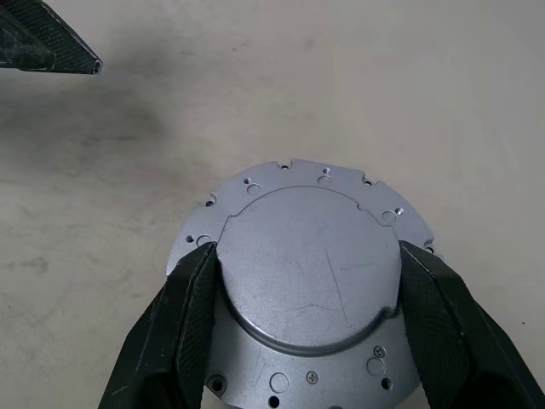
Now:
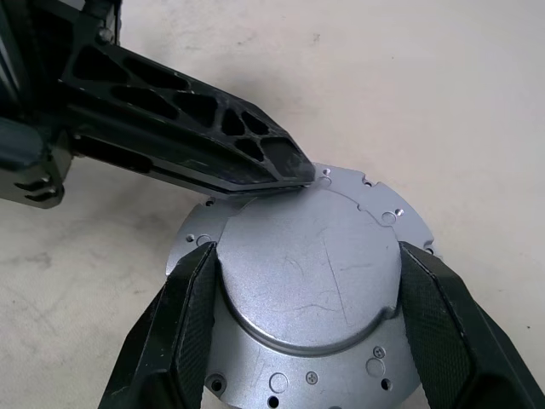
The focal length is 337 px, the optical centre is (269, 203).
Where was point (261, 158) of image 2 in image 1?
moved
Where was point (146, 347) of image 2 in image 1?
on the gripper
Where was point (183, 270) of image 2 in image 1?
on the gripper
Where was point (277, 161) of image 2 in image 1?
moved
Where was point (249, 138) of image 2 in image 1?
moved
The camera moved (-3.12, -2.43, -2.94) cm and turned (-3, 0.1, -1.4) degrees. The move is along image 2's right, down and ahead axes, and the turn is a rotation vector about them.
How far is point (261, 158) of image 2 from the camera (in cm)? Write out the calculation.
Match in image 1: it moved, so can't triangulate
Estimated depth: about 10.3 cm
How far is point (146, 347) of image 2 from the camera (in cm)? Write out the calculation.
Match in image 1: it moves with the camera, so can't triangulate
Estimated depth: about 6.5 cm
